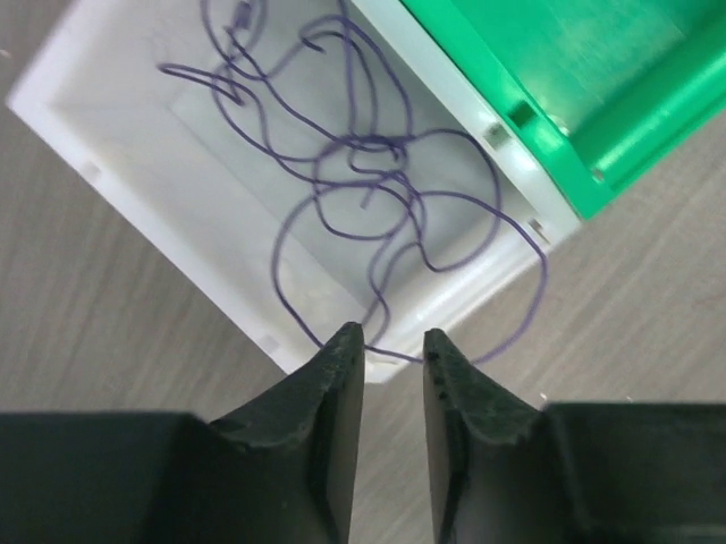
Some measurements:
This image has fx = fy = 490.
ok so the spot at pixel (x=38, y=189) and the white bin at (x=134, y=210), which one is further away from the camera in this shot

The spot at pixel (x=38, y=189) sits farther back.

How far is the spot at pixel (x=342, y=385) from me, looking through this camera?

11 centimetres or so.

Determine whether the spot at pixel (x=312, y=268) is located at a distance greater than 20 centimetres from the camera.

Yes

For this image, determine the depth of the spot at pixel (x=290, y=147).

Somewhere near 24 centimetres.

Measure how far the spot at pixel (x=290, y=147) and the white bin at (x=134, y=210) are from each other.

About 9 centimetres.

